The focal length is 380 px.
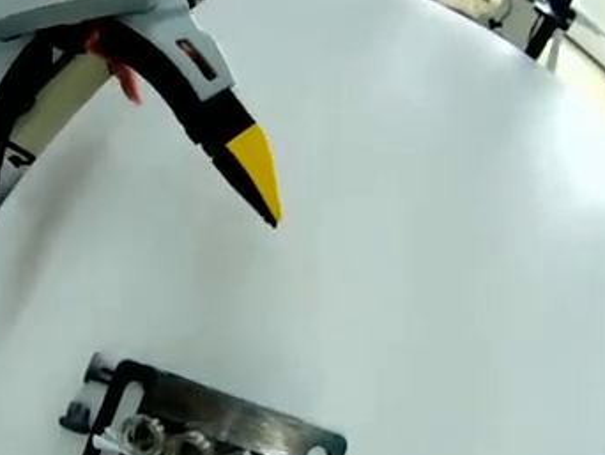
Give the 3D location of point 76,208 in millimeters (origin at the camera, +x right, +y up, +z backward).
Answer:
(-153, 20, -227)

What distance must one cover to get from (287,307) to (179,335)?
0.07m

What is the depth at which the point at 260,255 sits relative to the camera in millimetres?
233

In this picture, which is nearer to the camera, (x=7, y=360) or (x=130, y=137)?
(x=7, y=360)

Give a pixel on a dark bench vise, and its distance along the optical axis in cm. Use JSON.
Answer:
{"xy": [310, 432], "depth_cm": 14.9}

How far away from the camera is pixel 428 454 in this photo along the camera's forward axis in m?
0.19

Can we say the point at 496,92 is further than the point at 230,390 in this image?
Yes

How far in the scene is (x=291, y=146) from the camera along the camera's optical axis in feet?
0.93

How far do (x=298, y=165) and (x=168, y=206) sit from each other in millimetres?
97

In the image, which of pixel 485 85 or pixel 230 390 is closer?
pixel 230 390

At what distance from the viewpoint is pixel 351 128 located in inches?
12.05

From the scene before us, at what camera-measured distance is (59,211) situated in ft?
0.73

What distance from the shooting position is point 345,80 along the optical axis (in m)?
0.34

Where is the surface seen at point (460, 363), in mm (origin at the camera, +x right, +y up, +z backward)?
(110, -83, -224)

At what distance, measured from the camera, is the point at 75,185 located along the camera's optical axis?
236mm

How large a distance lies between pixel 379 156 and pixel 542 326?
189 millimetres

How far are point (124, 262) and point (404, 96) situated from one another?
0.29 metres

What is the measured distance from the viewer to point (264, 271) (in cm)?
22.8
